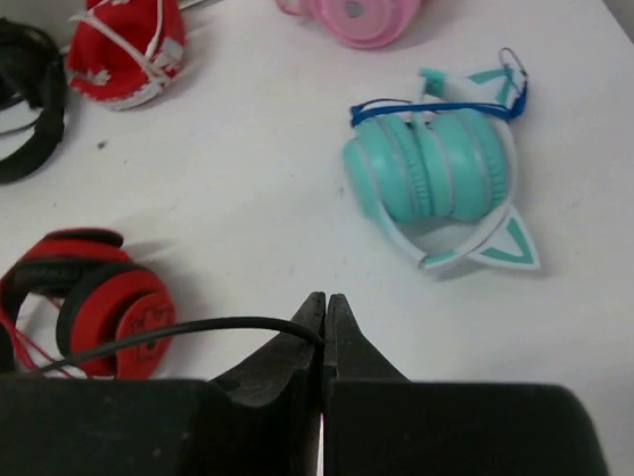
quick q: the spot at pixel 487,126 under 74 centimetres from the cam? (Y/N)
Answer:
Y
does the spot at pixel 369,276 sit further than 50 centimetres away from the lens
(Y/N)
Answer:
N
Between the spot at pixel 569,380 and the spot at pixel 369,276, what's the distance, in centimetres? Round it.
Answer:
17
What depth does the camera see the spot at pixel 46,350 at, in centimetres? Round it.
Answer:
42
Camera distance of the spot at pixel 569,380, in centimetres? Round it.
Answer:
30
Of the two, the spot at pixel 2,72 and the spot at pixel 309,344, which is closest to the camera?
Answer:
spot at pixel 309,344
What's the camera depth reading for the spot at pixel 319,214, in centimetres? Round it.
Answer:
40
